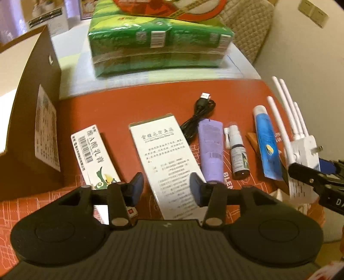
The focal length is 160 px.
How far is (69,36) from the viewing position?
336 mm

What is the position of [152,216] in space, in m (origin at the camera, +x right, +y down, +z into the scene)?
(-0.017, 0.097, 0.179)

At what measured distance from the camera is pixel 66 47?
1.018 ft

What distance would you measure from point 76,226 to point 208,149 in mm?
183

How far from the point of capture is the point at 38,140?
13.2cm

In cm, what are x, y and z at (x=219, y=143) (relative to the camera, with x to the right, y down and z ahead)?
(7.4, 1.0, 21.8)

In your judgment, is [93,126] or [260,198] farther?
[93,126]

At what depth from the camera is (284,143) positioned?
0.497 ft

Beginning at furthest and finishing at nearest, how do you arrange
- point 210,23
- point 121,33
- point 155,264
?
point 210,23 → point 121,33 → point 155,264

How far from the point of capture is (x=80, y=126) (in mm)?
222

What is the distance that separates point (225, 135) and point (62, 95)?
29.5 centimetres

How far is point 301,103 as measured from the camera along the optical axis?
60.6 cm

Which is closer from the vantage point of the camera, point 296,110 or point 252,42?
point 296,110

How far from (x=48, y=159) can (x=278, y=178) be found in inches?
12.25

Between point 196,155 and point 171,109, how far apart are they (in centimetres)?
8.7

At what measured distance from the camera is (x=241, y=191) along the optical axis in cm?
8.6

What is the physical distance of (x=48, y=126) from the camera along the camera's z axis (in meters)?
0.169

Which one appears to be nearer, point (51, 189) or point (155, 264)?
point (155, 264)

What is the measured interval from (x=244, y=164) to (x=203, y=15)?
0.262m

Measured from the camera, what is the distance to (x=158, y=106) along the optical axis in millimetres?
258

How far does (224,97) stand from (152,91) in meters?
0.137

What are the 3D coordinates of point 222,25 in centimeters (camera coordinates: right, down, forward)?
(11.7, -23.5, 26.2)

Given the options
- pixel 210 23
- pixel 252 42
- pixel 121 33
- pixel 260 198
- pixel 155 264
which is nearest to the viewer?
pixel 155 264
